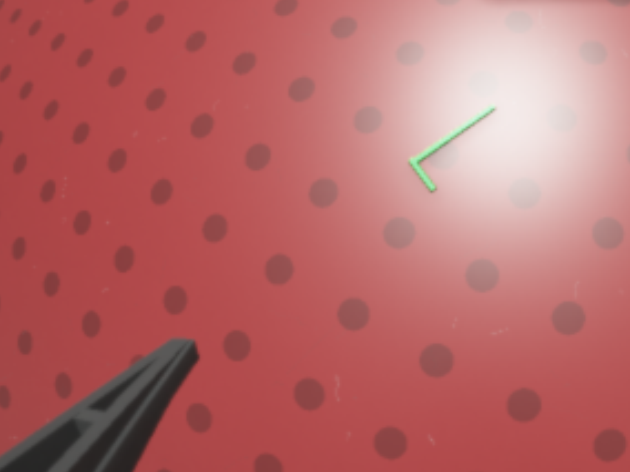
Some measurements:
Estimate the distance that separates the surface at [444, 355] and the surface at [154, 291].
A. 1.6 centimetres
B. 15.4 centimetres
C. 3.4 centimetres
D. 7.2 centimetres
B
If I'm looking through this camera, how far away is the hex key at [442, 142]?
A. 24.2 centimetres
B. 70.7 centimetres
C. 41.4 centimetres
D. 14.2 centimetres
A
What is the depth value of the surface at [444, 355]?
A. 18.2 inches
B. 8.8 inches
B
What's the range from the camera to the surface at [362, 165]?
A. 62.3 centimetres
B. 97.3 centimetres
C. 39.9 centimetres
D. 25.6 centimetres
D
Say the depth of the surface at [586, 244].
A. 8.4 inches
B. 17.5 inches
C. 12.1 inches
A
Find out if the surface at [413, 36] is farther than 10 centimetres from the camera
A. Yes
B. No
A
